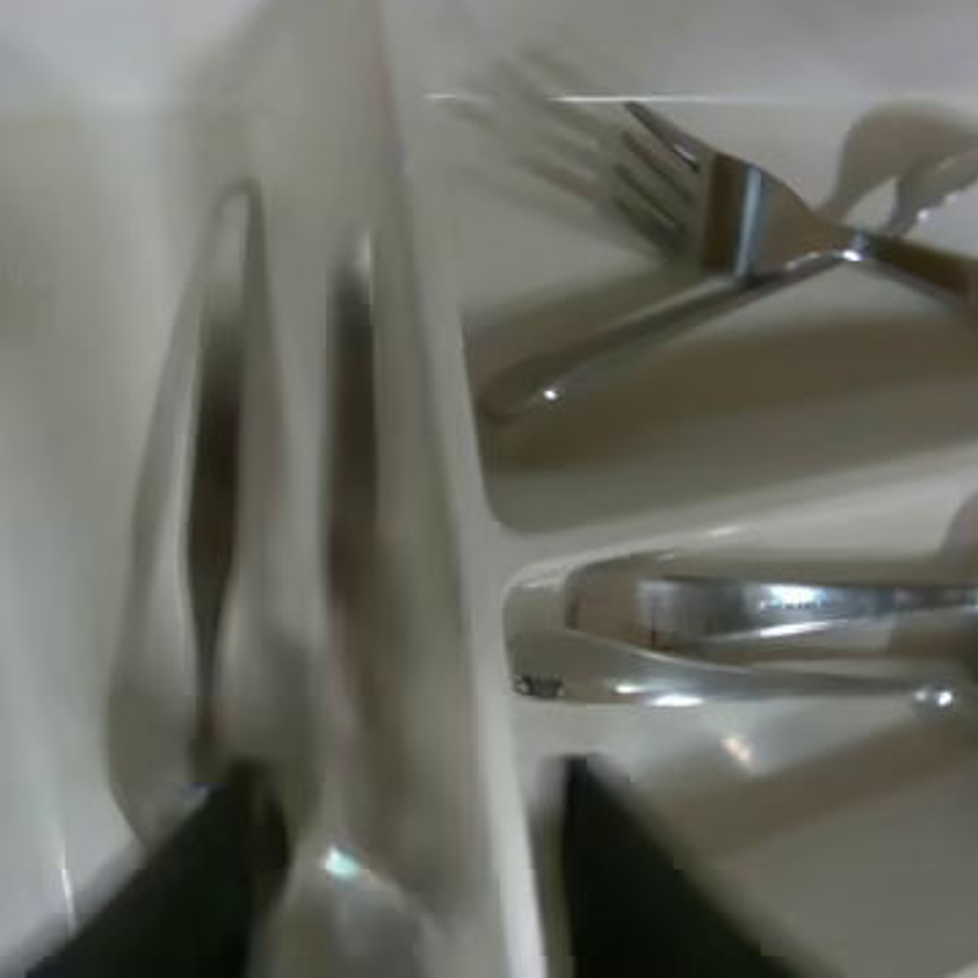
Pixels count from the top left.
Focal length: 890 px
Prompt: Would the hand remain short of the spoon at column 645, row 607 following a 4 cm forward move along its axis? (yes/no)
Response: yes

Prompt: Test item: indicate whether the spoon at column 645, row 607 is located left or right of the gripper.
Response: right

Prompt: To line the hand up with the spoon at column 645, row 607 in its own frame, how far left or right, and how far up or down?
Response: 5.2 cm right; 3.8 cm down

